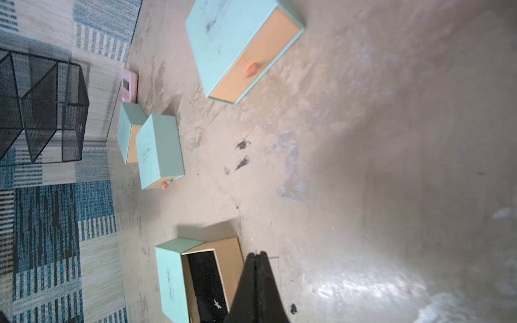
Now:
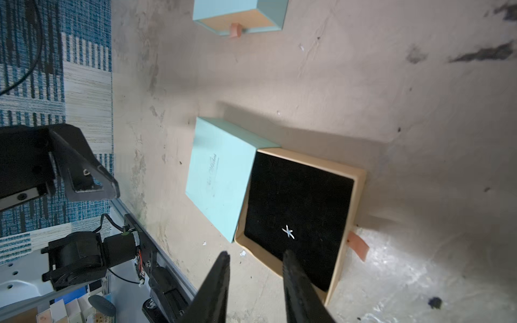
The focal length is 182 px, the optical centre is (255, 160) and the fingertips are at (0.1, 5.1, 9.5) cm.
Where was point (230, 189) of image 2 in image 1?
[179, 291]
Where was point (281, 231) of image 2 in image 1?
[214, 306]
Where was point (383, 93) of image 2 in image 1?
[226, 191]
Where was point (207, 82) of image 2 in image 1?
[165, 216]
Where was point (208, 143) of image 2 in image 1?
[163, 263]
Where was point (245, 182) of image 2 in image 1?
[183, 281]
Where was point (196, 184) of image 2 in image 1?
[165, 298]
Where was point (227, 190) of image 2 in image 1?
[178, 292]
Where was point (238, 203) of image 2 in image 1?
[184, 299]
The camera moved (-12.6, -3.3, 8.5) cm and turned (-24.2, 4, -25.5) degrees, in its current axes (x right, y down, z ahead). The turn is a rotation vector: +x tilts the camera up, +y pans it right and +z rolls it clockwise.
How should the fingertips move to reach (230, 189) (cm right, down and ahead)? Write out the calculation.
Match in image 1: (179, 291)
Lens distortion: small
Without the rotation = (179, 291) rotated by (24.2, -4, 25.5) degrees = (148, 161)
Shift in x = 148 - 230 = -82 px
Pixels from centre = 148 - 255 = -107 px
Depth = (focal length * move right - pixels from centre * move ahead) / shift = (182 * (-12.6) - (-107) * 8.5) / (-82) = (-2293.2 - (-909.5)) / (-82) = -1383.7 / (-82) = 16.9 cm
Right of the camera = (x - centre x) * depth / focal length = (230 - 255) * 16.9 / 182 = -2.3 cm
Down from the camera = (y - centre y) * depth / focal length = (189 - 160) * 16.9 / 182 = 2.7 cm
From the fingertips = (right, down, depth) - fingertips = (-2.3, 2.7, 16.9) - (0.1, 5.1, 9.5) = (-2.4, -2.4, 7.4) cm
Would the fingertips close on that exact spot? no
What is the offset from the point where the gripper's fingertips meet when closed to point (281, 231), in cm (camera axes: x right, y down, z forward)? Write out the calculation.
Match in image 1: (214, 306)
Lens distortion: small
Without the rotation = (214, 306) rotated by (24.2, -4, 25.5) degrees = (174, 184)
Shift in x = 174 - 281 = -107 px
Pixels from centre = 174 - 255 = -81 px
Depth = (focal length * move right - pixels from centre * move ahead) / shift = (182 * (-12.6) - (-81) * 8.5) / (-107) = (-2293.2 - (-688.5)) / (-107) = -1604.7 / (-107) = 15.0 cm
Right of the camera: about 2.2 cm
Down from the camera: about 5.5 cm
From the fingertips = (right, down, depth) - fingertips = (2.2, 5.5, 15.0) - (0.1, 5.1, 9.5) = (2.1, 0.4, 5.5) cm
Would the fingertips close on that exact spot? no
